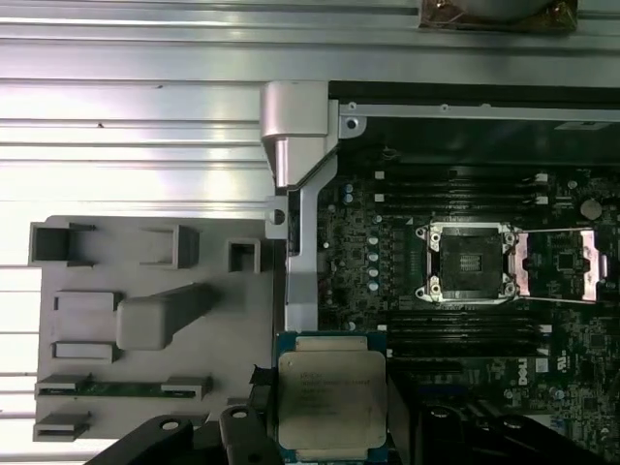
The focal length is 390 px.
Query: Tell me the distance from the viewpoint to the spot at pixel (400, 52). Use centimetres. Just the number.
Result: 38.2
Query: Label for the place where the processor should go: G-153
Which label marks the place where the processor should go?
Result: The processor should go to the place labelled G-153.
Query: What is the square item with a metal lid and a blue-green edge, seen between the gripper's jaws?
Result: A computer processor (CPU)
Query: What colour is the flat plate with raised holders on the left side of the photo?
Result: The plate is grey.
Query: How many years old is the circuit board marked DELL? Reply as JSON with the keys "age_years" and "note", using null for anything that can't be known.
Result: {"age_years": null, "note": "The board's age can't be told from the photo."}
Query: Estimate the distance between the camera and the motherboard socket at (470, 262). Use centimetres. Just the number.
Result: 35.4
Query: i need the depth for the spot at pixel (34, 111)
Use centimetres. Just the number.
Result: 36.9
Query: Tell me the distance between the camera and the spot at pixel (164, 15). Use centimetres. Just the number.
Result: 37.6
